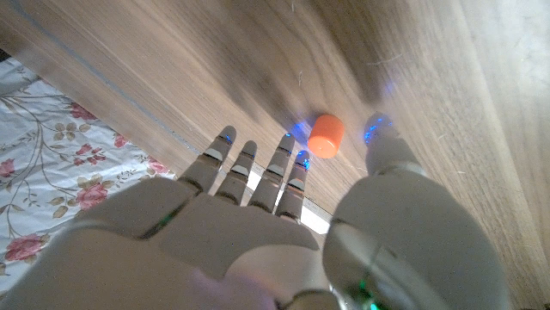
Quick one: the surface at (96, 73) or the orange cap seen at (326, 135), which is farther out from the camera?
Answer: The surface at (96, 73)
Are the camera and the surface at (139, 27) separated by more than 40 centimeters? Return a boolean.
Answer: False
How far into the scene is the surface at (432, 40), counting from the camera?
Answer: 10.1 centimeters
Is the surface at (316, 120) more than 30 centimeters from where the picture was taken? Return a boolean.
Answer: False
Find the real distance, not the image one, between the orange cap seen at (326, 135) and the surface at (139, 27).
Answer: 20.1 centimeters
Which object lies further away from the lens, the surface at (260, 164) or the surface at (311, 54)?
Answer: The surface at (260, 164)
